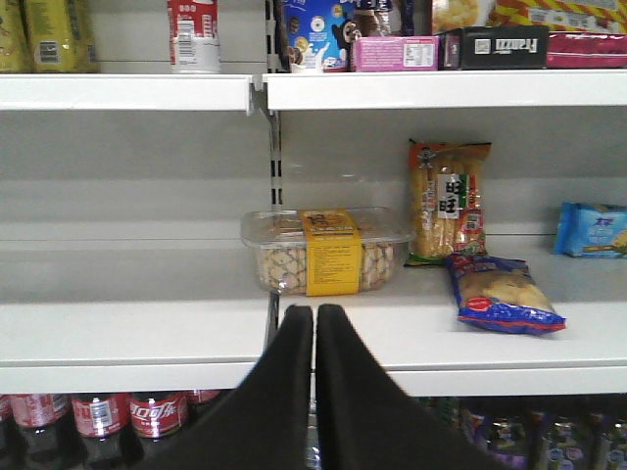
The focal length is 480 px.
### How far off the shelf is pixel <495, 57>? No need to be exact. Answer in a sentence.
Its height is 311 millimetres.

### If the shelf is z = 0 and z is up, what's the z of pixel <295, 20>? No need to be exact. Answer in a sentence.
Its height is 352 millimetres.

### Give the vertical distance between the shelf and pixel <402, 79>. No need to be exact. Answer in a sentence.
It's 294 millimetres up.

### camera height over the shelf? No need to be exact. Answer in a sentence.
It's 312 millimetres up.

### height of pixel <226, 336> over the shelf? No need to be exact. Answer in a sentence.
It's 0 millimetres up.

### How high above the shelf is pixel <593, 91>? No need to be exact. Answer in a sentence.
It's 281 millimetres up.

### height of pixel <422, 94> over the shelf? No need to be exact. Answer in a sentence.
Its height is 282 millimetres.

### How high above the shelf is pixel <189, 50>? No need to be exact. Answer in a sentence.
Its height is 321 millimetres.

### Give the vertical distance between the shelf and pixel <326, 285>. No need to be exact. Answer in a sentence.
It's 23 millimetres up.

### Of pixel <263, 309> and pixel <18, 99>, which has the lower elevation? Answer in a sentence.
It's pixel <263, 309>.

